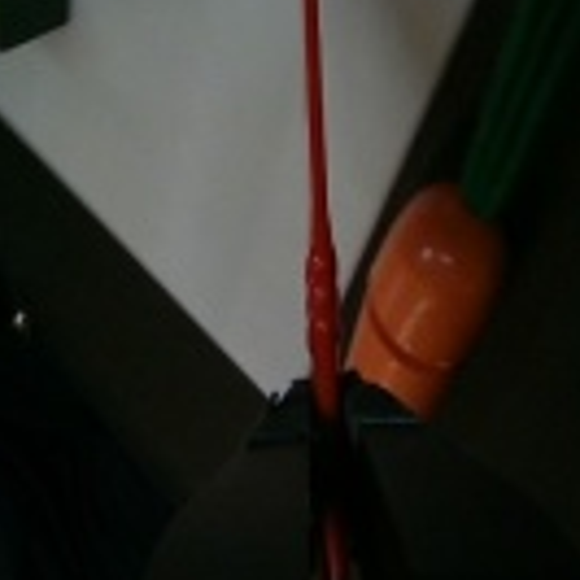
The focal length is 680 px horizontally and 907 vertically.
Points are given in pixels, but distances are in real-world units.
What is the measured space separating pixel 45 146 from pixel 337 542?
26.2cm

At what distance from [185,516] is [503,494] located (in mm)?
42

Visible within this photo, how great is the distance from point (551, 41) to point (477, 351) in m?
0.089

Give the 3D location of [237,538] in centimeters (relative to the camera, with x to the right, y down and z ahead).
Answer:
(-0.7, 2.3, 8.4)

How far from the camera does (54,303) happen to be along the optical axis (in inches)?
14.90

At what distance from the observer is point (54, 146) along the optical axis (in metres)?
0.329

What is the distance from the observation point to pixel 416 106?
21.6 centimetres

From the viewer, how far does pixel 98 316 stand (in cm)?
35.9

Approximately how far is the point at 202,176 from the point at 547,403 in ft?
0.483

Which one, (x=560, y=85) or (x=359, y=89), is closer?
(x=560, y=85)

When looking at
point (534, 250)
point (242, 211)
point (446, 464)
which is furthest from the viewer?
point (242, 211)

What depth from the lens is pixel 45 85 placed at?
0.316 meters

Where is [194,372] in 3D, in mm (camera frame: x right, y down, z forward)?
(-46, 30, 329)

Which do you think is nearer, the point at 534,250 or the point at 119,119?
the point at 534,250

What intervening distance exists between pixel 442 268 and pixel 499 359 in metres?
0.048

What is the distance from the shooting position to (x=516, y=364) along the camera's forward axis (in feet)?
0.749

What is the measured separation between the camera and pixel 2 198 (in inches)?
14.64

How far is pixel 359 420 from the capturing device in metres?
0.114

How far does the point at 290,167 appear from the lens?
253 mm

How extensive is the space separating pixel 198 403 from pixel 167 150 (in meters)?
0.099

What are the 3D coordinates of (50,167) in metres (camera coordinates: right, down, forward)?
(-0.118, -0.045, 0.337)

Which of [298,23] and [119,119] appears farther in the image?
[119,119]

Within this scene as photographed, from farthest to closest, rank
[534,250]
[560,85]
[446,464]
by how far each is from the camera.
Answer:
[534,250] → [560,85] → [446,464]
